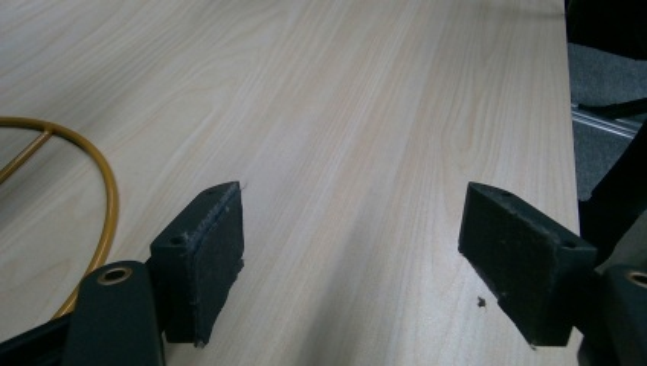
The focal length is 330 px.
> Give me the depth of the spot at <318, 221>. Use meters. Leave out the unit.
0.175
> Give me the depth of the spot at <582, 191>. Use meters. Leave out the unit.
1.036
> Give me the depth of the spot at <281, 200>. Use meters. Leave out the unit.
0.180
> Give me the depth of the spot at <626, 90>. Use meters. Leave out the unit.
1.332
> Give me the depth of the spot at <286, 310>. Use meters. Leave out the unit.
0.149
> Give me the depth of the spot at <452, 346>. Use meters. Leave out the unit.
0.146
